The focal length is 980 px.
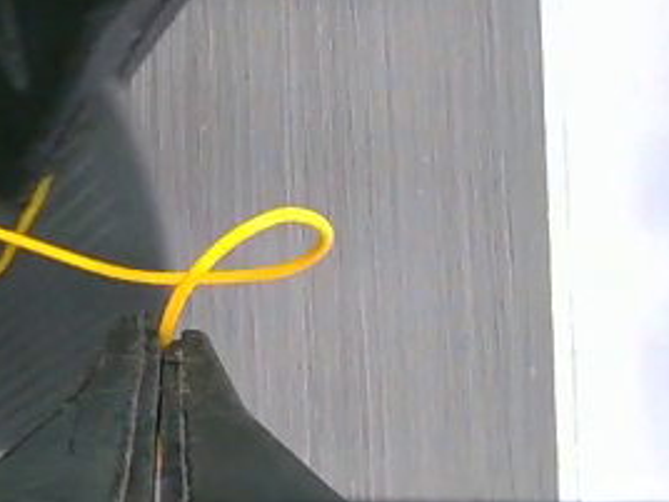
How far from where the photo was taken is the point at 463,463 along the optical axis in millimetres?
632

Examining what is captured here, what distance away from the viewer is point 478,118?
0.656 metres

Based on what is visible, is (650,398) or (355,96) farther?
(650,398)

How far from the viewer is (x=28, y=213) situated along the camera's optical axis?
0.216 meters

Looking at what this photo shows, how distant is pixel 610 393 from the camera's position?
2.298 feet

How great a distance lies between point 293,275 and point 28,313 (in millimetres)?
332

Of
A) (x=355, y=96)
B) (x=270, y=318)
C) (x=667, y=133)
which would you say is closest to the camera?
(x=270, y=318)

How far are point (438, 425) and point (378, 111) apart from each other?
19.7 centimetres

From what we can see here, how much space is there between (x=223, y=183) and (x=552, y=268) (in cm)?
26.0

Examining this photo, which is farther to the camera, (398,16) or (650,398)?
(650,398)

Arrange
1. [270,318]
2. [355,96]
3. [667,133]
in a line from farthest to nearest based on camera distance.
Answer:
[667,133] → [355,96] → [270,318]

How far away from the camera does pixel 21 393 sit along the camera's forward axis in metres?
0.246

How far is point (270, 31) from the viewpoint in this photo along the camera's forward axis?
56.4 centimetres

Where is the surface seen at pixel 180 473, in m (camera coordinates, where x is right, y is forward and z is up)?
(-0.014, 0.089, -0.020)

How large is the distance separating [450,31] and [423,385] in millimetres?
227

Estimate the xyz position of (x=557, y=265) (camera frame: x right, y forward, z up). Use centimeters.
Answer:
(14.9, 69.7, -1.0)

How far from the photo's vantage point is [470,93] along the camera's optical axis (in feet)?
2.142

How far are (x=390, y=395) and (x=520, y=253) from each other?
142mm

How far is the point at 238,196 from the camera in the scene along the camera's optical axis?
1.790 feet

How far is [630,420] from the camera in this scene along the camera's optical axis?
2.257ft

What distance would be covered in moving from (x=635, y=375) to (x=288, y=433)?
0.257 metres

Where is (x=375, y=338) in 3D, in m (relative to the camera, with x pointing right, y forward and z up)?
(0.023, 0.597, -0.052)
